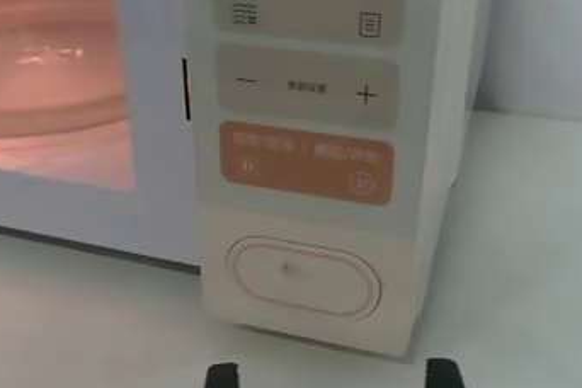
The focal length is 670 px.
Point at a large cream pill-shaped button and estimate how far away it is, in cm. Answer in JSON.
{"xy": [302, 278], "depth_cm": 24.1}
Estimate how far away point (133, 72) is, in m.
0.23
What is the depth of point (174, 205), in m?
0.25
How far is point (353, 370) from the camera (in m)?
0.26
